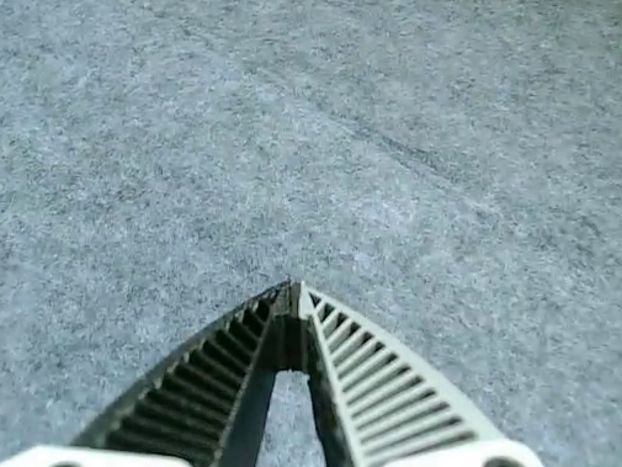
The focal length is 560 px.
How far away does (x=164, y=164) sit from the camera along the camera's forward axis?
190 millimetres

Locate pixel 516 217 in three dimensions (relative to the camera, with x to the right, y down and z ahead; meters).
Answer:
(0.070, -0.006, 0.191)

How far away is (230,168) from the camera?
0.616 feet

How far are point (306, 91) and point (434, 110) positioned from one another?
4.8cm

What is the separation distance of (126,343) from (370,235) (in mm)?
82

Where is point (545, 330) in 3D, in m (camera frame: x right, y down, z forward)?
(0.073, 0.030, 0.176)

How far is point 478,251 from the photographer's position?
0.605ft

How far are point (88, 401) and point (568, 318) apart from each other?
14.6 cm

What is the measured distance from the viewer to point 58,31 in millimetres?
211

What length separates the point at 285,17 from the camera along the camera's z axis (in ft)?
0.707

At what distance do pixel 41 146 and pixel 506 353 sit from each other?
16.6 centimetres

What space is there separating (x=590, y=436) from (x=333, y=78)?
0.143 m

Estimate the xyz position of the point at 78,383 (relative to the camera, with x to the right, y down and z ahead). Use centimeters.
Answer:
(-6.5, 4.2, 16.0)

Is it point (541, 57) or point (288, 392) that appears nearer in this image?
point (288, 392)

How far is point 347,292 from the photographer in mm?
175

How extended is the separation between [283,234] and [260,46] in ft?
0.253

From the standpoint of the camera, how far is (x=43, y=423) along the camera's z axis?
0.157 meters

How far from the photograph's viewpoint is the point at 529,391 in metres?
0.168

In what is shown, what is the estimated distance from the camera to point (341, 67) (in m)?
0.209
